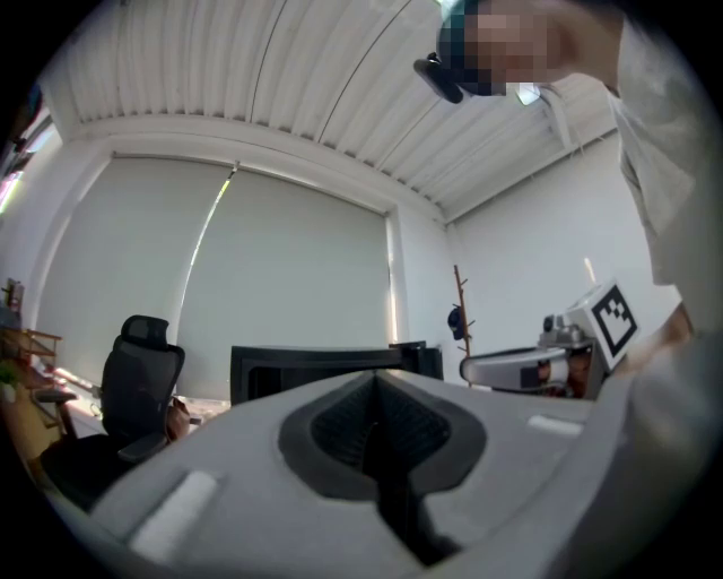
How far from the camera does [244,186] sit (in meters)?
1.21

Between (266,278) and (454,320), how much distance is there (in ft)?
5.33

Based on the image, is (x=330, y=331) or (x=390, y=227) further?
(x=390, y=227)

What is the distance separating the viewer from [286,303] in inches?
47.20

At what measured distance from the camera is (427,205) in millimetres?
2125

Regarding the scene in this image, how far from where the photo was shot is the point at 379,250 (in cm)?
182.5

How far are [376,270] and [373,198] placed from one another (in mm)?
860

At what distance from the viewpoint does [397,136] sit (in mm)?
1352

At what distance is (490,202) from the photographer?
72.81 inches

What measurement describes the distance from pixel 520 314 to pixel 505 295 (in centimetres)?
27.3

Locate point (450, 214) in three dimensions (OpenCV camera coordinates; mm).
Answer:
(1231, -1089, 2240)

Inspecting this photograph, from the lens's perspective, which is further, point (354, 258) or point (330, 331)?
point (354, 258)

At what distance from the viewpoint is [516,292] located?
4.994ft

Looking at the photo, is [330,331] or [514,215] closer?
[330,331]

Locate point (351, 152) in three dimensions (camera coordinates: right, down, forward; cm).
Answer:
(-15.4, -146.4, 153.9)

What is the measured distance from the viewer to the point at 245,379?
24.6 cm

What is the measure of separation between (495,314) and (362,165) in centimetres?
226.1

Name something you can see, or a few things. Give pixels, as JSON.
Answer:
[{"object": "fridge", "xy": [316, 368]}]
